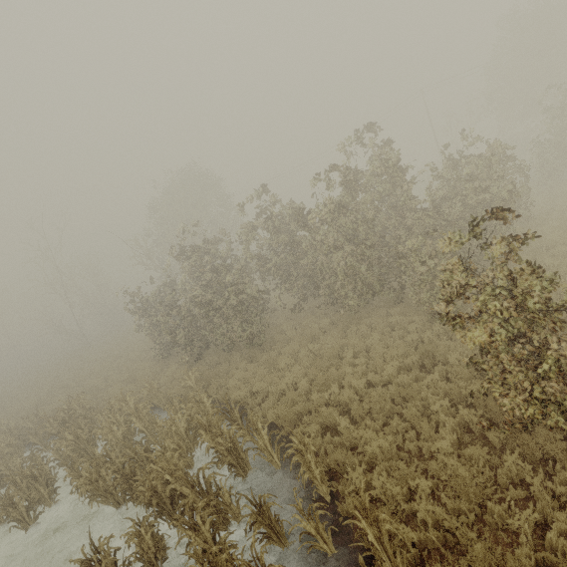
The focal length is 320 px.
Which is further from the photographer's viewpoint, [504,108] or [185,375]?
[504,108]

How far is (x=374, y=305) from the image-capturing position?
15.1 m

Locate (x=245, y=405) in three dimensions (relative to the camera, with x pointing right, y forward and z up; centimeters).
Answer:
(-137, 1206, -448)

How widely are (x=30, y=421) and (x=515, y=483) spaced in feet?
72.2

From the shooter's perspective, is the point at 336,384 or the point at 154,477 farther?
the point at 336,384

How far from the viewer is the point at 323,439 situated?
27.5 feet

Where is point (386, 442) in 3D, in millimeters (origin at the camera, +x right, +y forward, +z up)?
(2240, 6968, -3447)

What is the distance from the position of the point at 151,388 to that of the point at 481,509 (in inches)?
514

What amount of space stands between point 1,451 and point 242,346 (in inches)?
438

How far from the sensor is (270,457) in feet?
27.5

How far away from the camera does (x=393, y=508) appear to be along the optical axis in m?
5.84

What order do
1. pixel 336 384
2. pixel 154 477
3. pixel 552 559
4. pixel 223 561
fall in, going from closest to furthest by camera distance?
pixel 552 559, pixel 223 561, pixel 154 477, pixel 336 384

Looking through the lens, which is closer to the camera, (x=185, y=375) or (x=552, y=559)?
(x=552, y=559)

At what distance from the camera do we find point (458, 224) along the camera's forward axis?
43.0 ft

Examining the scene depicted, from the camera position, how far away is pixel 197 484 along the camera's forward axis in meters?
7.43

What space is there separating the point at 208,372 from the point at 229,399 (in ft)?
7.18

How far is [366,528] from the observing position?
4.87 metres

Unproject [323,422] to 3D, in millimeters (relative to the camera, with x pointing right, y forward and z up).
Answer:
(1159, 9221, -3938)

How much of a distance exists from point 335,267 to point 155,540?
33.7 feet

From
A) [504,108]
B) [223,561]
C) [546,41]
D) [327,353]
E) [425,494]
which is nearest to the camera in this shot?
[223,561]

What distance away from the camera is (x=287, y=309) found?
19670 millimetres

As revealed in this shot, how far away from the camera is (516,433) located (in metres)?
6.05

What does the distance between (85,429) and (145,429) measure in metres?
3.72
